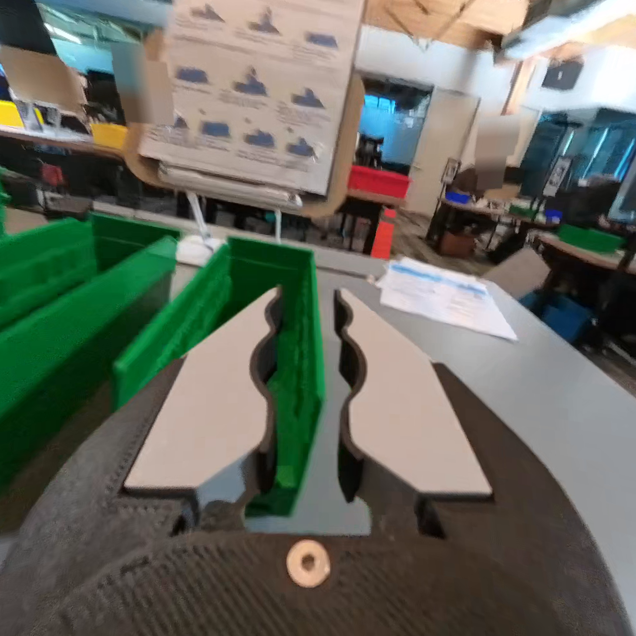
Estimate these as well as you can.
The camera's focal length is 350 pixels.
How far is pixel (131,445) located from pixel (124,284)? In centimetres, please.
25.4 centimeters

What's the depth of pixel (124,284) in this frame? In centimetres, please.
28.5 centimeters

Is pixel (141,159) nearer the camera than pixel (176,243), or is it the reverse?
pixel (176,243)

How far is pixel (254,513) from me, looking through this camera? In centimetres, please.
20.8 centimeters

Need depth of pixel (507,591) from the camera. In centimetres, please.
4.8 centimeters

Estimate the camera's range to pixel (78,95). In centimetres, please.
173.8 centimeters

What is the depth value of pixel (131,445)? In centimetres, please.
7.0 centimeters

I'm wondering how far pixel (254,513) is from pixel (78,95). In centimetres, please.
228.8 centimeters

